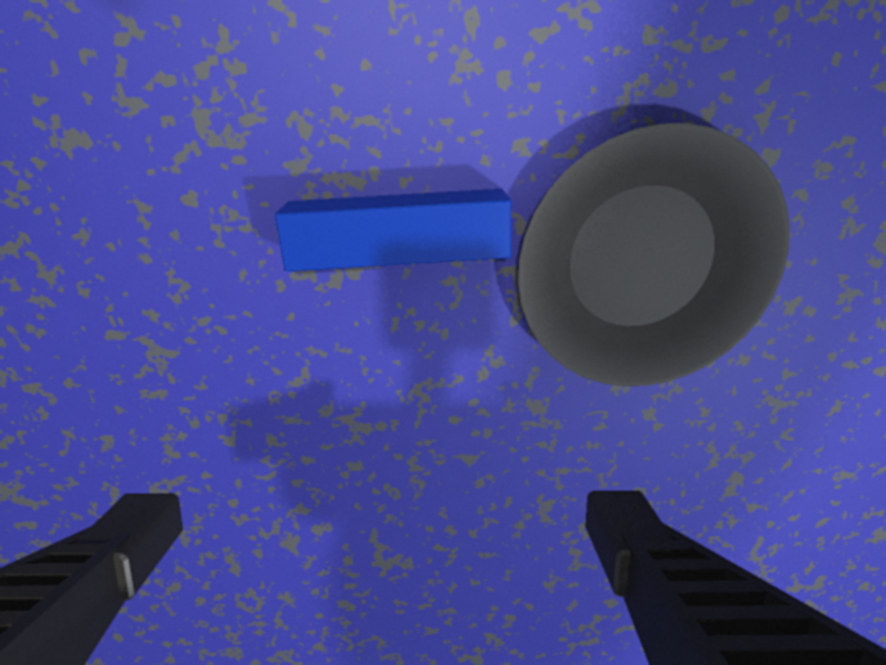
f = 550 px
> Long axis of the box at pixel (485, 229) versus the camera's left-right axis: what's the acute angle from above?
Around 3°
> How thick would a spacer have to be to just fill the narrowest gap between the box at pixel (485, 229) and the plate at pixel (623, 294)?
Around 0.8cm
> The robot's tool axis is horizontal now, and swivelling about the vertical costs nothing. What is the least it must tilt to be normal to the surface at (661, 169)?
Around 62°
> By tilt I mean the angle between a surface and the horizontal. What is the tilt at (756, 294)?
Around 30°
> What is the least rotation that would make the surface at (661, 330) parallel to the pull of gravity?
Around 63°
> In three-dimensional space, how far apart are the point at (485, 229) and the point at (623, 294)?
Around 10.7cm
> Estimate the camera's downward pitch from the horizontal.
Around 66°
